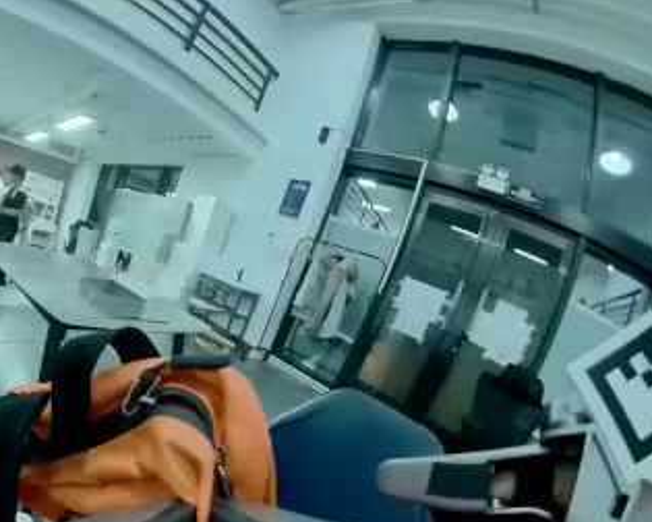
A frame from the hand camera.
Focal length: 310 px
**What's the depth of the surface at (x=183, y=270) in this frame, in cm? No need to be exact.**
358 centimetres.

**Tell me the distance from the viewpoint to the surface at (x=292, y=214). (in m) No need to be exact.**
3.78 metres.

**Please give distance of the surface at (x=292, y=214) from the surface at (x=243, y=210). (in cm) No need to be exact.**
71 centimetres.

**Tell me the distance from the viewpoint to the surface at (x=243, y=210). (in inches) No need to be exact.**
159 inches.

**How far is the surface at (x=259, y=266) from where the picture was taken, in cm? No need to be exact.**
376 centimetres.

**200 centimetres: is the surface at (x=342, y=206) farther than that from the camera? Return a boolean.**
True

